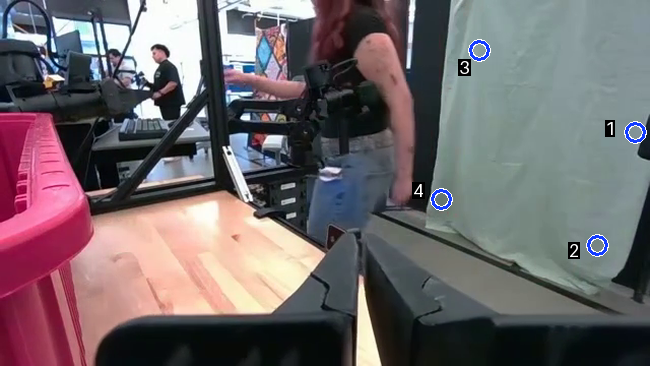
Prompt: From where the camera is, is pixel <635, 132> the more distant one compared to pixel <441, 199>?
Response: no

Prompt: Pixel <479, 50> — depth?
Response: about 221cm

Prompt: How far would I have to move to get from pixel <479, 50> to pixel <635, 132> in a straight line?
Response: about 102cm

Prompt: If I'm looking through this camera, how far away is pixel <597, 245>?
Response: about 179cm

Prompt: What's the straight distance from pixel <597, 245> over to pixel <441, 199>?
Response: about 113cm

